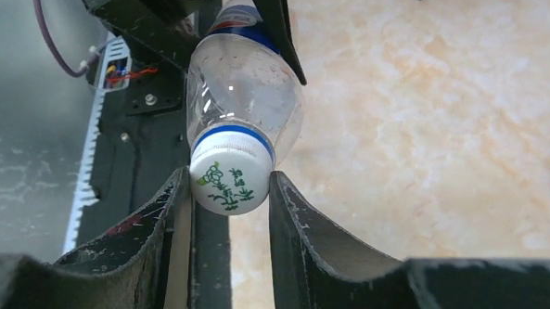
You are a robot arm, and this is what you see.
Which of the blue label at <238, 21> or the bottle at <244, 109> has the larger y coordinate if y increases downward in the image? the bottle
If you read the image row by row starting at the bottom edge, which of the bottle at <244, 109> or the blue label at <238, 21> comes up first? the bottle
Leaving out the nearer of the white cap at <233, 164> and the blue label at <238, 21> to the camera, is the blue label at <238, 21> the one left? yes
After exchanging the positions of the blue label at <238, 21> and the white cap at <233, 164>, would the camera see the white cap at <233, 164> as the more distant of the two? yes
